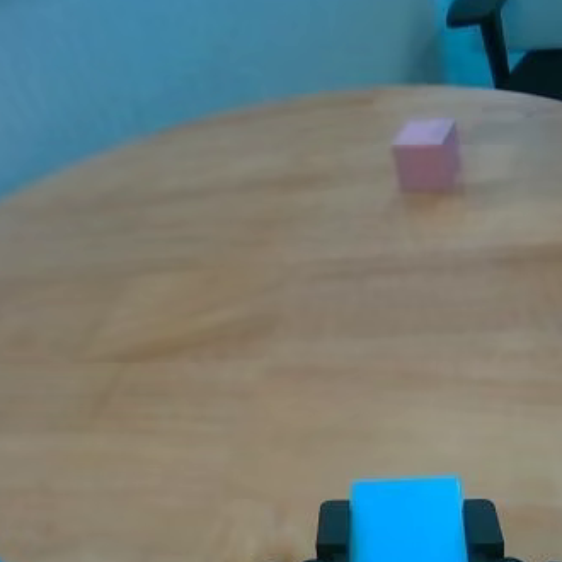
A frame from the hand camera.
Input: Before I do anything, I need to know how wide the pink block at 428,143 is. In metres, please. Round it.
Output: Approximately 0.04 metres.
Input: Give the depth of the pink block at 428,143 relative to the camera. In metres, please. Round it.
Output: Approximately 0.37 metres.
